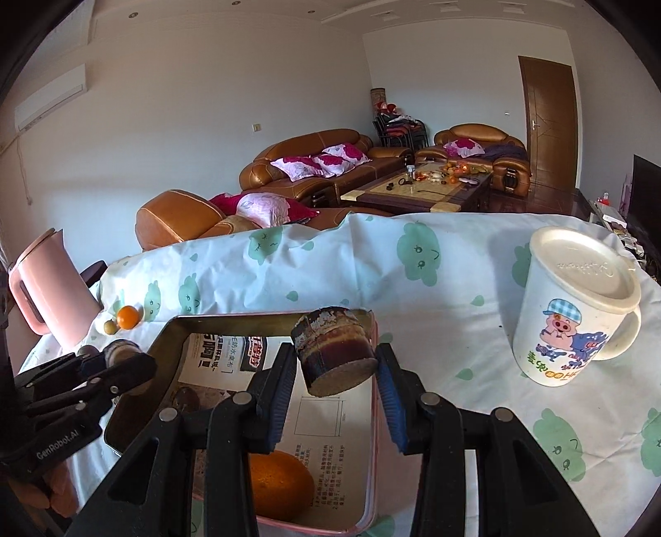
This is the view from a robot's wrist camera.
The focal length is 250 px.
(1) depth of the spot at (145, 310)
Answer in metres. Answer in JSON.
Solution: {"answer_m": 0.32}
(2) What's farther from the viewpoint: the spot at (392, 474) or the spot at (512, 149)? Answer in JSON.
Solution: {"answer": "spot at (512, 149)"}
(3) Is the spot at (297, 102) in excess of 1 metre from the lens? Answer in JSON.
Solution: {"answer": true}
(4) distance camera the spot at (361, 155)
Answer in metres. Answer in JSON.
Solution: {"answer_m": 2.81}
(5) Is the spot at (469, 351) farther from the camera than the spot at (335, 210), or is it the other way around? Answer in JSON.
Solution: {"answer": "spot at (335, 210)"}
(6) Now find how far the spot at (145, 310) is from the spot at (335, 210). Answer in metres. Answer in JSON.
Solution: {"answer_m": 1.44}
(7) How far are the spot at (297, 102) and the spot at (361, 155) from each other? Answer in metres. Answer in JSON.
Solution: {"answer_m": 1.14}
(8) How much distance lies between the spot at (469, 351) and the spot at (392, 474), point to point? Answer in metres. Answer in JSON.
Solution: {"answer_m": 0.12}
